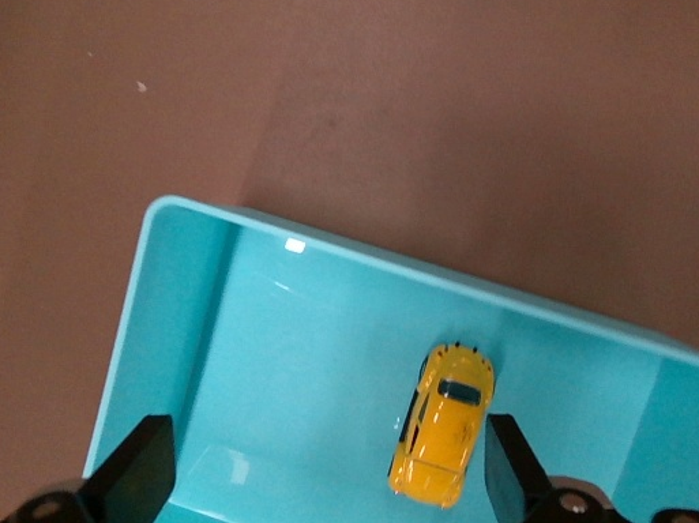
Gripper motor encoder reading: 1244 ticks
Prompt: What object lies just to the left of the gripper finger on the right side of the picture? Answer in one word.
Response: Car

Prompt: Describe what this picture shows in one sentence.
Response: A yellow toy car sits in a light blue plastic bin on a brown surface, with dark gripper fingers at the bottom edge.

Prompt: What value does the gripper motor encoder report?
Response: The gripper motor encoder reads 1244 ticks.

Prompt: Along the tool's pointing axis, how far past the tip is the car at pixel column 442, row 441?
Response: Approx. 12.2 cm.

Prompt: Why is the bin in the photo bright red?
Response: The bin isn't red; it is light blue.

